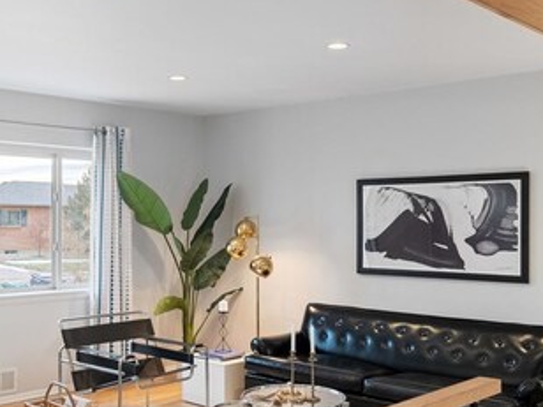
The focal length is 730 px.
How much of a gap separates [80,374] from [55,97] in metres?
2.36

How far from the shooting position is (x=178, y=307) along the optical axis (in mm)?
6555

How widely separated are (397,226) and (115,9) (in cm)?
300

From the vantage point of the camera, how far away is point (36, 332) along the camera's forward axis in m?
5.85

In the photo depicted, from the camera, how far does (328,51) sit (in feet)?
14.8

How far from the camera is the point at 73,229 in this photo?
6240 millimetres

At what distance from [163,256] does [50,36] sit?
3161 mm

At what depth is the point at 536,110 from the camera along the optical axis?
510 cm

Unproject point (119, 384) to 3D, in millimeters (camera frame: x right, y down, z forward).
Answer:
(-990, 1177, 4611)

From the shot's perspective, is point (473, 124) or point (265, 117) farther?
point (265, 117)

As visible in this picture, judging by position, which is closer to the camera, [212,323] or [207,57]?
[207,57]

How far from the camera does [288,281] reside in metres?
6.47

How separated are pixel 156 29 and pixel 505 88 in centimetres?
261

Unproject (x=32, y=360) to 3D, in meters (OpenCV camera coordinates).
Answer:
(-1.97, 1.29, 5.83)

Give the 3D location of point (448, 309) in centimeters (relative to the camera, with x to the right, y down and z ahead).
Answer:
(130, 79, 545)

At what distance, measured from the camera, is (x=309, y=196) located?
6.37 meters

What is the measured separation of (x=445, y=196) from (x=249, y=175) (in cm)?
202

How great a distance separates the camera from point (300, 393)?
4.24 metres

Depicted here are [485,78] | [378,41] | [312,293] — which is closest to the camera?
[378,41]

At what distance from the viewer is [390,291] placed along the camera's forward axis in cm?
577

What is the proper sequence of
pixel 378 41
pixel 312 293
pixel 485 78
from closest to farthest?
1. pixel 378 41
2. pixel 485 78
3. pixel 312 293

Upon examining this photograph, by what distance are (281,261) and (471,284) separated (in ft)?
5.91
